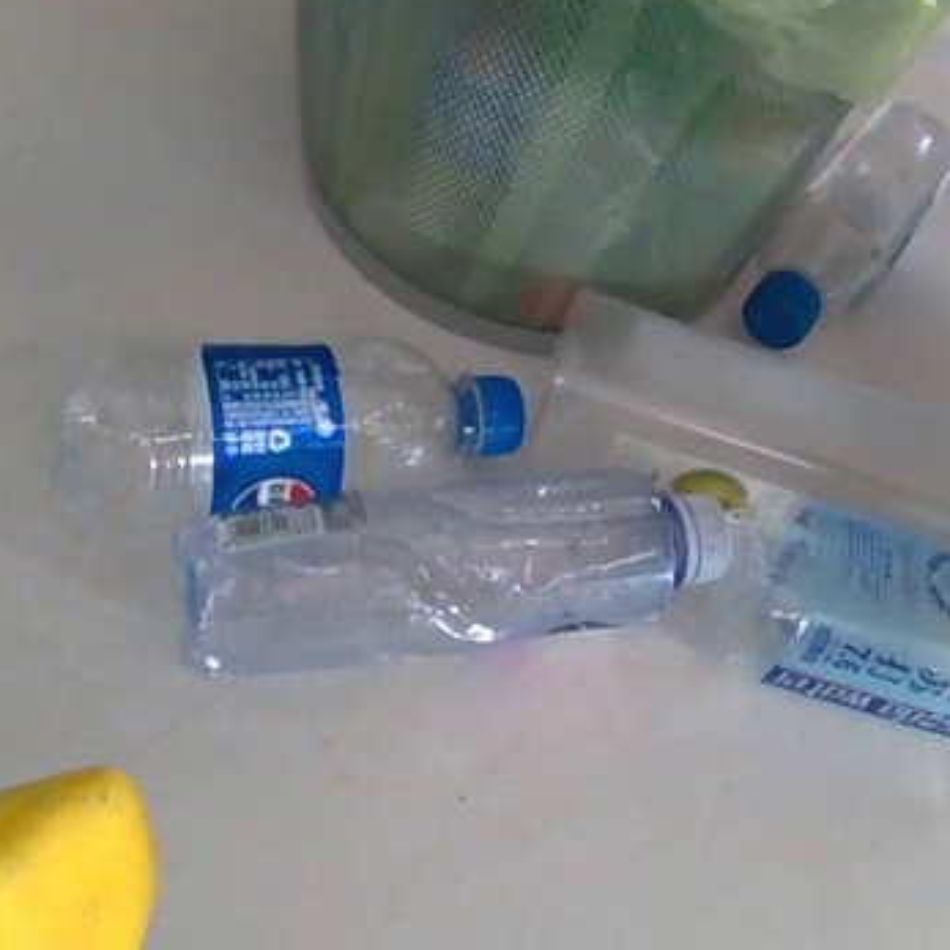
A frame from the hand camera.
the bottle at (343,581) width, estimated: 52 mm
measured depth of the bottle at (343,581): 323 mm
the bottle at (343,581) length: 177 mm
